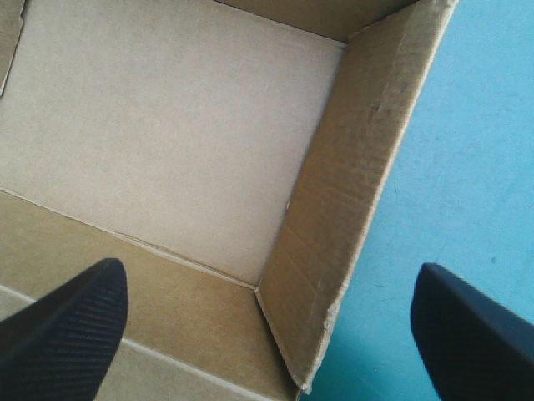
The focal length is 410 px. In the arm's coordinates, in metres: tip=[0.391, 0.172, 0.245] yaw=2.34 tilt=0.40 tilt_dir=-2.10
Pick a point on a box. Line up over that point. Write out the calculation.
Box: pixel (206, 142)
Going straight down, the gripper lands at: (290, 240)
Error right in the picture ≈ -0.060 m
Error up in the picture ≈ 0.061 m
Picture right, in the arm's axes = (cos(yaw), sin(yaw)) = (cos(2.34), sin(2.34)) = (-0.696, 0.718)
Picture up, in the arm's axes = (-sin(yaw), cos(yaw)) = (-0.718, -0.696)
Move = error right × picture right + error up × picture up = -0.060 × (-0.696, 0.718) + 0.061 × (-0.718, -0.696) = (-0.002, -0.086) m
New position = tip + move = (0.391, 0.172) + (-0.002, -0.086) = (0.389, 0.086) m
Distance to move = √((-0.002)² + (-0.086)²) = 0.086 m
Lined up before moving (within 0.02 m)? 0.086 ≥ 0.02, so no
